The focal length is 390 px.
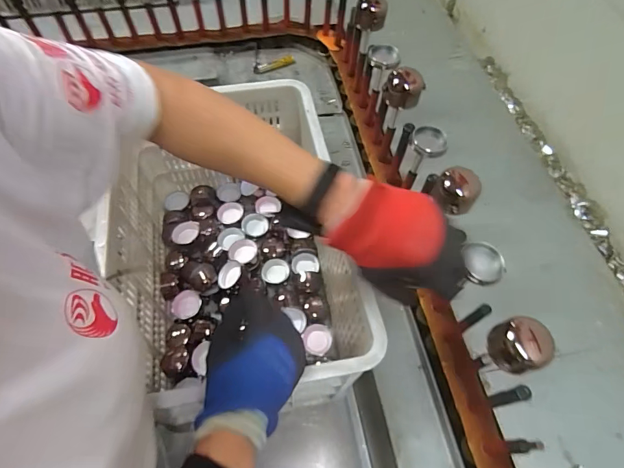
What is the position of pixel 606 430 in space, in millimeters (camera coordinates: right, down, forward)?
(417, 279, 553)

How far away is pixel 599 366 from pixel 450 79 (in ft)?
2.15

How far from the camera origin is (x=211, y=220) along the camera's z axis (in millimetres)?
841

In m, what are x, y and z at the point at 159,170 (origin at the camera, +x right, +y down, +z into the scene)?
(-0.319, -0.133, 0.819)

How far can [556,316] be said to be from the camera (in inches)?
24.79

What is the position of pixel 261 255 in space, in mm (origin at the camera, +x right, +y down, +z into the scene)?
(-106, 44, 810)

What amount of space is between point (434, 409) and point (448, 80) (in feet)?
2.34

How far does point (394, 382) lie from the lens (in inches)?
23.28

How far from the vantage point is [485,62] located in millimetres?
954

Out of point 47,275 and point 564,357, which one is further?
point 564,357

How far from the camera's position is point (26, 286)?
0.22 m

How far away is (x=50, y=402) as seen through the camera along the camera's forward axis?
0.692 feet

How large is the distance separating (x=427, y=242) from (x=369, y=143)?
0.47 meters

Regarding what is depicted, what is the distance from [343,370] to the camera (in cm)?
46.0

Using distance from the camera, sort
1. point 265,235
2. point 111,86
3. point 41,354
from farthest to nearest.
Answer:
point 265,235 → point 111,86 → point 41,354

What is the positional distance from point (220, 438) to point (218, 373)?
0.185ft

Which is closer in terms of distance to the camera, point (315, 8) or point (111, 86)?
point (111, 86)

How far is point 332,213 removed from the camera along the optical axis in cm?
38.1

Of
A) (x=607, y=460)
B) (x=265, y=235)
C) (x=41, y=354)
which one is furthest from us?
(x=265, y=235)

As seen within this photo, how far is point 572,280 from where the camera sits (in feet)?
2.19

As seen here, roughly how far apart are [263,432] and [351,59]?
29.99 inches

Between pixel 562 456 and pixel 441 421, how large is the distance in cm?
16.4
